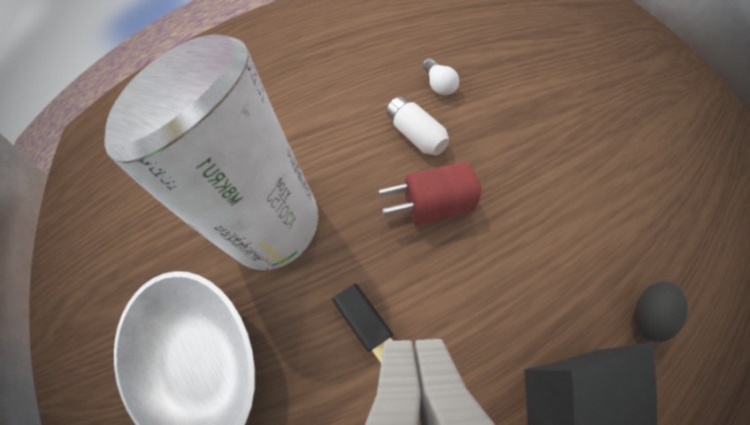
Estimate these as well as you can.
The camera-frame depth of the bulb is 216 millimetres.
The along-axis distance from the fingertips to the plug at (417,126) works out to 114 millimetres.
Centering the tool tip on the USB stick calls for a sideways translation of 20 millimetres left.
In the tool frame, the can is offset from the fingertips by 64 millimetres left, 69 millimetres up and 1 millimetre forward.
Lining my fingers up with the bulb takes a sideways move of 37 millimetres right.
